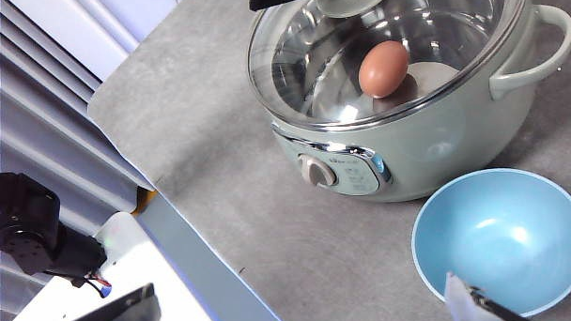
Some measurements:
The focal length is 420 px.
If a strip of tape covers one side edge of the picture far enough to hide the steamer but not the lid, which edge is it on: left or right? Right.
Scanning the photo from top to bottom, do you reach the steamer before the brown egg at pixel (x=384, y=68)? No.
When shrinking the frame from the right edge only, which survives the crop longest, the lid or the steamer? The lid.
Which is safer from a crop that removes the bottom part of the photo, the lid or the steamer? The lid.
To look directly at the brown egg at pixel (x=384, y=68), should a person sharing the camera's viewpoint turn left or right? Right.
